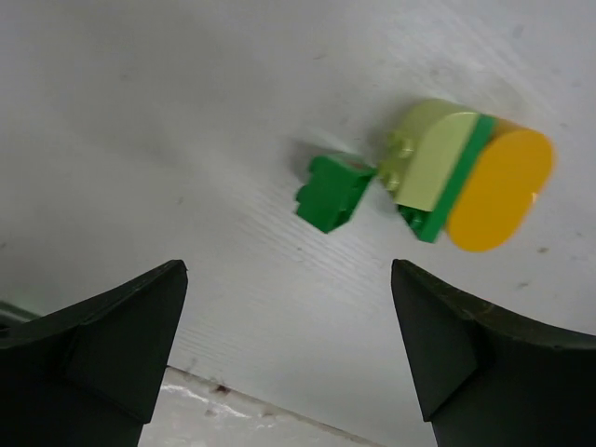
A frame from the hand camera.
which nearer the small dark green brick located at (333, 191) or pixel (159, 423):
The small dark green brick located at (333, 191)
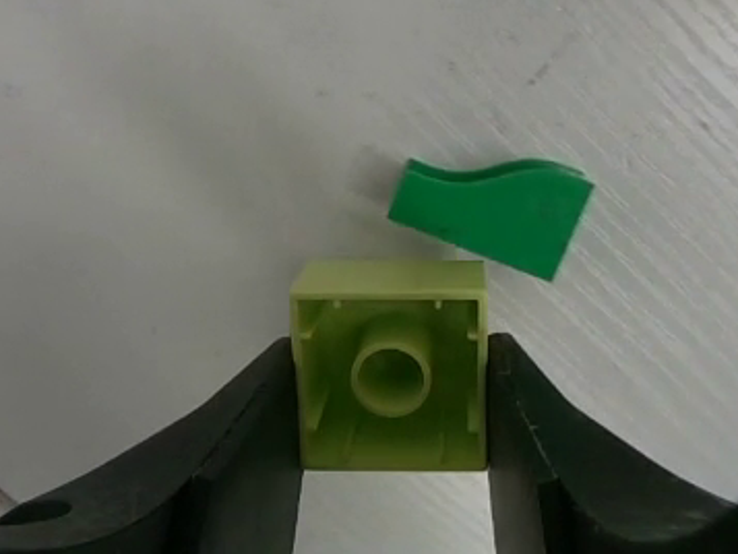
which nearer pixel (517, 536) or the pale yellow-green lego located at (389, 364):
Pixel (517, 536)
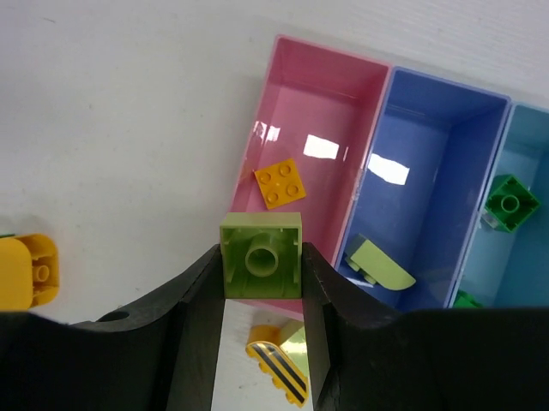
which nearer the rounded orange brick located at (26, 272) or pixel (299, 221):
Pixel (299, 221)
